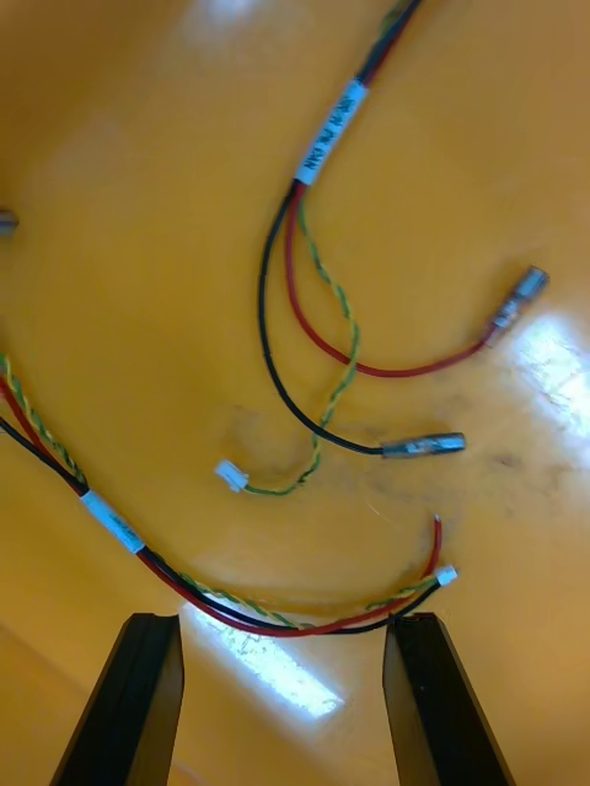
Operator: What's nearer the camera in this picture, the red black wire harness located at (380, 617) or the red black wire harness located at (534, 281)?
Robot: The red black wire harness located at (534, 281).
